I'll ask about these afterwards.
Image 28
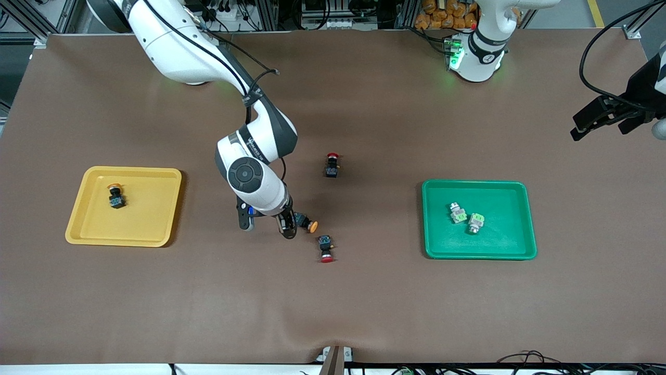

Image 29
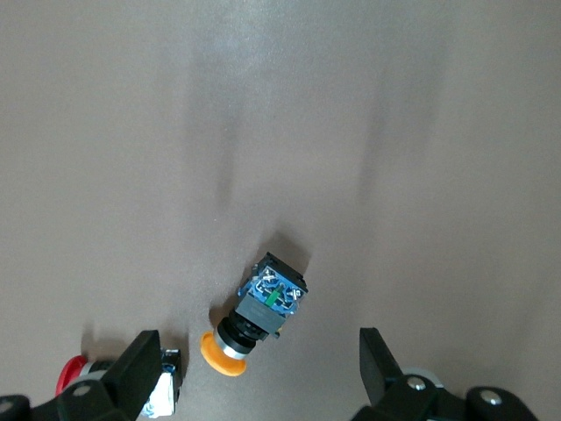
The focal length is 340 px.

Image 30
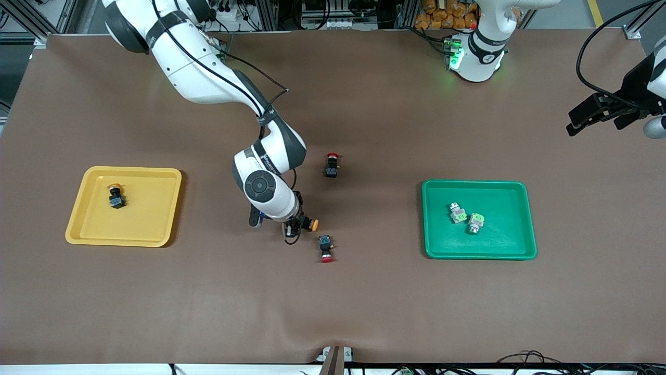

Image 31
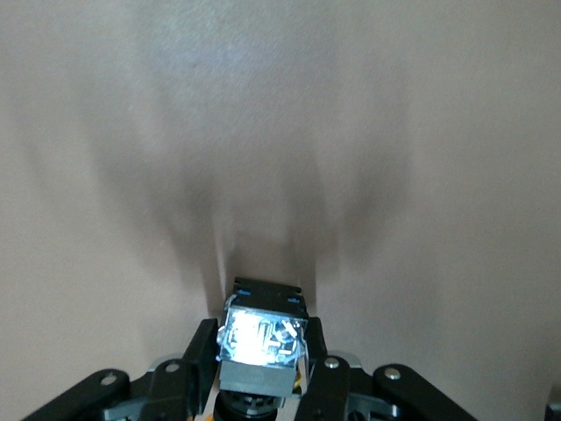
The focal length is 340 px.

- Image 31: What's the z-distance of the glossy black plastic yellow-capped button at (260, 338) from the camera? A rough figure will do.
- 14 centimeters
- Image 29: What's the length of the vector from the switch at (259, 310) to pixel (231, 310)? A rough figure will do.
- 2 centimeters
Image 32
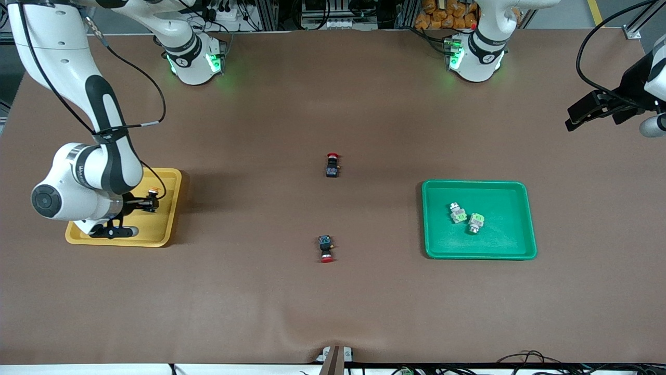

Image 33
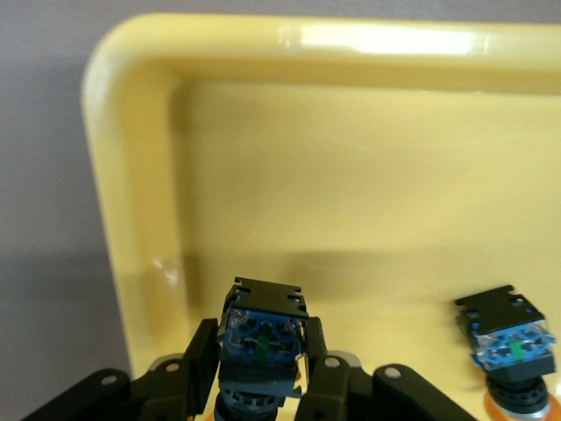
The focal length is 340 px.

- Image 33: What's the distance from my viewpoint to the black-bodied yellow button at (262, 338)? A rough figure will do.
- 14 centimeters
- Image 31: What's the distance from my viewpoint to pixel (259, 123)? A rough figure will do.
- 15 centimeters
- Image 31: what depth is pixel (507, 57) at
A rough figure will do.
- 15 centimeters
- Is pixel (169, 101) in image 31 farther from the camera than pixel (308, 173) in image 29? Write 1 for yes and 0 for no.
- 0
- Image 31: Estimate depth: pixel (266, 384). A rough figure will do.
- 14 centimeters
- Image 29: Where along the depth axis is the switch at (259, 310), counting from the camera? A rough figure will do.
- 22 centimeters
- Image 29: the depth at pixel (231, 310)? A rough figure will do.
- 23 centimeters
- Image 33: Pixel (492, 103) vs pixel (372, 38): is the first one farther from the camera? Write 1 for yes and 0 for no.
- 1
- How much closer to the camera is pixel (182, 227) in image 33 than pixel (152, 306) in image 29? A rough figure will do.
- 7 centimeters
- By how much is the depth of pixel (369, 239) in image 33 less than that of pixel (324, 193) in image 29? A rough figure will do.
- 5 centimeters
